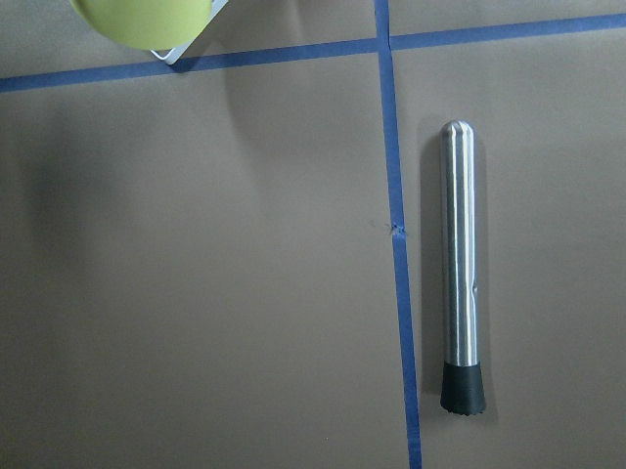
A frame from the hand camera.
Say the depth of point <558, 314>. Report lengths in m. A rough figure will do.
0.34 metres.
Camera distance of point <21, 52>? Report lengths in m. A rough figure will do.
0.33 metres.
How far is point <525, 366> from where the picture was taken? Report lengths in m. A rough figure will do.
0.35 metres.
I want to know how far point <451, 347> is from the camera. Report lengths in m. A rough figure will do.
0.33 metres.
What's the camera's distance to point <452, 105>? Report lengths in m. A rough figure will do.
0.33 metres.
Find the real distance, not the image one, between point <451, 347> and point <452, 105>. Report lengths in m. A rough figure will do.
0.17 metres.
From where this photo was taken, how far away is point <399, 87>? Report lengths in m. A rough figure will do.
0.33 metres.
